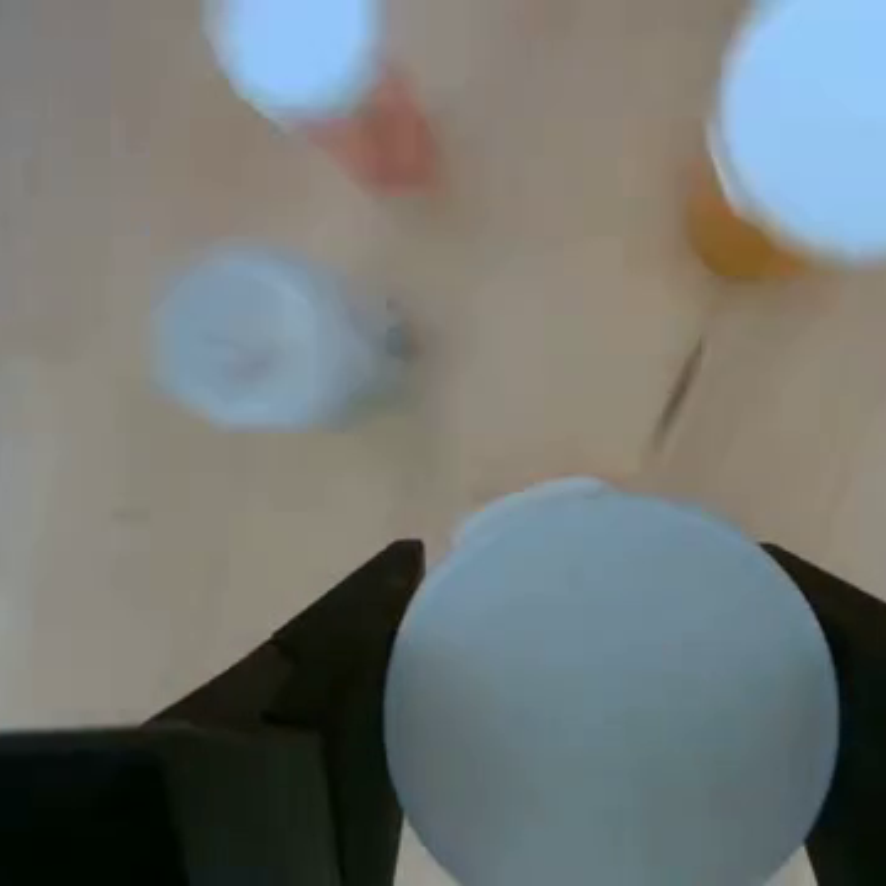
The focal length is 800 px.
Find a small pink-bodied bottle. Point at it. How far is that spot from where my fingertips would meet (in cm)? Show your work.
Where the fingertips would meet: pixel (585, 592), depth ≈ 11.0 cm
Small pink-bodied bottle: pixel (299, 47), depth ≈ 13.3 cm
Forward = object depth - fingertip depth = 13.3 - 11.0 = 2.3 cm
Right of the fingertips ≈ -4.6 cm
Down from the fingertips ≈ -8.7 cm
Total distance = √(forward² + right² + down²) = √(2.3² + (-4.6)² + (-8.7)²) = 10.1 cm
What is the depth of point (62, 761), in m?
0.04
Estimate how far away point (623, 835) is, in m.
0.07
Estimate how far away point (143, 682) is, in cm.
20.6
